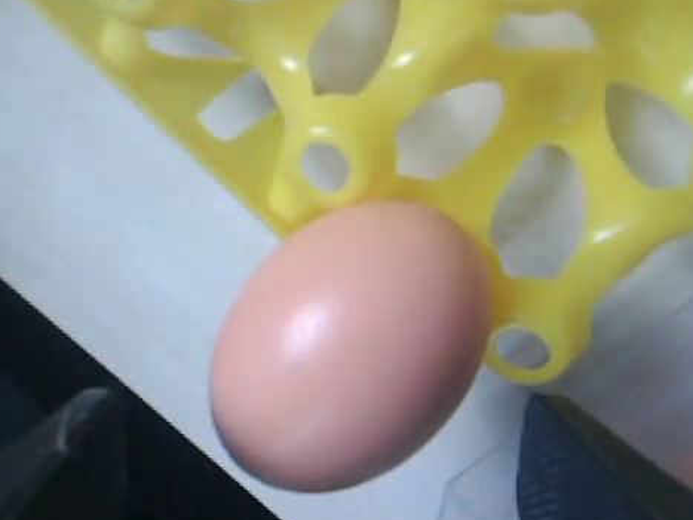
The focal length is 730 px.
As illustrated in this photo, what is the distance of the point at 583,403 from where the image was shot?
184 millimetres

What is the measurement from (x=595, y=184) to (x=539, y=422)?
45 mm

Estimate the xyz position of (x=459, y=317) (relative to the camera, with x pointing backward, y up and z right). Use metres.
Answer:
(-0.108, -0.008, 0.016)

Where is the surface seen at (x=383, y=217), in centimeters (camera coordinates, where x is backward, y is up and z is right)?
(-11.3, 0.7, 0.6)

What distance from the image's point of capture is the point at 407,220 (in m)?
0.112

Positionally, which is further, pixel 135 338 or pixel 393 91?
pixel 135 338

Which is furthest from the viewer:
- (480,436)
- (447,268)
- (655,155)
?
(480,436)

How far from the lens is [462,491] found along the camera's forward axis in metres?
0.196

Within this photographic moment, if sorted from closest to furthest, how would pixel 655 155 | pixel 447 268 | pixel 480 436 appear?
pixel 447 268 → pixel 655 155 → pixel 480 436

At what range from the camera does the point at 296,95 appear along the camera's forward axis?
4.71 inches

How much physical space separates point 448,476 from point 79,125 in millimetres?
145

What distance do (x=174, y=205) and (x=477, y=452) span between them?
0.110 m

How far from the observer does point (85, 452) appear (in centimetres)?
10.0

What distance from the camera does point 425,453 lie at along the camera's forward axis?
21.4 centimetres

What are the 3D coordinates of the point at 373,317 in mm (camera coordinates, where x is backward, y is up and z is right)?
(-103, -8, 4)

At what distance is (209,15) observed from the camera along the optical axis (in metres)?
0.113

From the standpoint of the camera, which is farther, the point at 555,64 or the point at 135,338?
the point at 135,338

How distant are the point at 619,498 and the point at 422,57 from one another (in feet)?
0.214

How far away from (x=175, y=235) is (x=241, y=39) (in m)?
0.104

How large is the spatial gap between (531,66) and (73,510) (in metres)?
0.095

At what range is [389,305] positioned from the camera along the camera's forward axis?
104 mm

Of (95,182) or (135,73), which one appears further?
(95,182)

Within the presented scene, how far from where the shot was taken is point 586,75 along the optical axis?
0.404 feet
